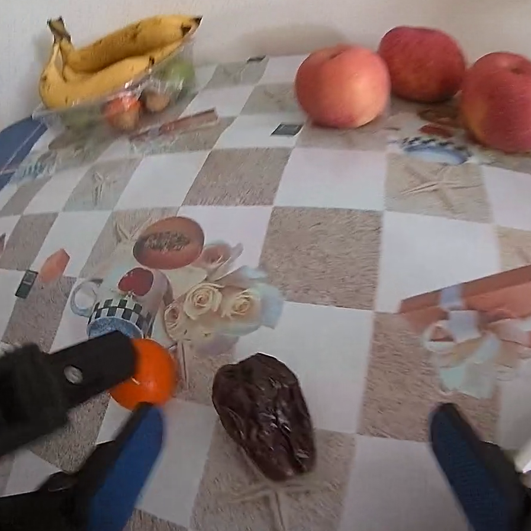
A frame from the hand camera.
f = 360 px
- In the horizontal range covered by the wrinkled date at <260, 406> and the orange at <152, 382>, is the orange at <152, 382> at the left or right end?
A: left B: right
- A
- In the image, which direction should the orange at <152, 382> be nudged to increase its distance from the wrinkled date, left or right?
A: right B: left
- B
